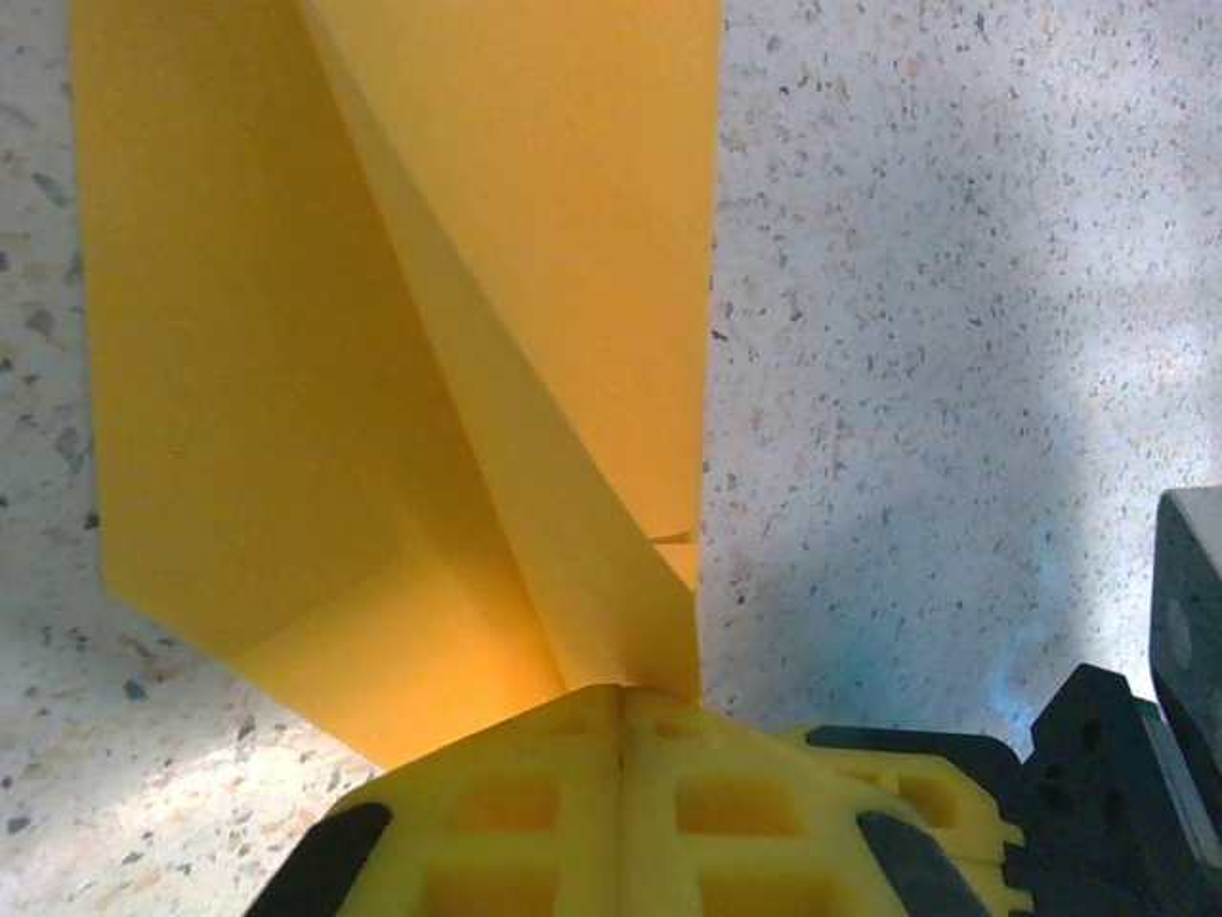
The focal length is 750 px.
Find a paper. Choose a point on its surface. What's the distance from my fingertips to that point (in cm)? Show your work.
Where the fingertips would meet: pixel (621, 730), depth ≈ 9.3 cm
Paper: pixel (396, 237), depth ≈ 10.2 cm
Ahead = object depth − fingertip depth = 10.2 − 9.3 = 0.9 cm
Right of the fingertips ≈ -3.1 cm
Down from the fingertips ≈ -6.4 cm
Straight-line distance = √(ahead² + right² + down²) = √(0.9² + (-3.1)² + (-6.4)²) = 7.2 cm
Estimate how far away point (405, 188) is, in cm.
10.2
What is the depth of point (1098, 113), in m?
0.205
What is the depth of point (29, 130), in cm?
8.1
